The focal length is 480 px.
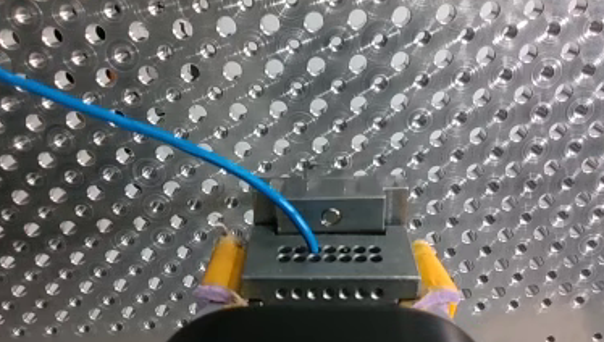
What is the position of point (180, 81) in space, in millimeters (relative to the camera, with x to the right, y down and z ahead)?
(-59, -43, 239)

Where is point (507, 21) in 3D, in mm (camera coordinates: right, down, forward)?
(96, -70, 227)

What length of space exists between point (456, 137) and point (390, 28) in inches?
2.64

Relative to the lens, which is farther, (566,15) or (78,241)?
(78,241)

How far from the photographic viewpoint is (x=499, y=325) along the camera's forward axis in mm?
302

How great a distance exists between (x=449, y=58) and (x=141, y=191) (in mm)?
174

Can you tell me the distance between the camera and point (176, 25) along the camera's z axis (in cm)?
22.8

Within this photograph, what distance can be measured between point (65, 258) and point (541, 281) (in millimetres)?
280

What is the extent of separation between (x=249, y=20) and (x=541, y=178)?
174 millimetres

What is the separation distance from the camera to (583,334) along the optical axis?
305 mm

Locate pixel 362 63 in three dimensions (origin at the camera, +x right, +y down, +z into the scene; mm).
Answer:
(29, -52, 235)

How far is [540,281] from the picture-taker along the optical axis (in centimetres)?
28.8

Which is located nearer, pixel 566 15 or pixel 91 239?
pixel 566 15

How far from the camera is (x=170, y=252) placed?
0.279 metres

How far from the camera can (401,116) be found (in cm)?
24.6

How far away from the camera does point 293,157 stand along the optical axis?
255 millimetres

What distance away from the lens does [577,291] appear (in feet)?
0.955

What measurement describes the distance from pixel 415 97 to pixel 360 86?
0.028 meters

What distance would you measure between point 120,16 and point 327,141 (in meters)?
0.113

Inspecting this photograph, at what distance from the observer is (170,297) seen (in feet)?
0.959
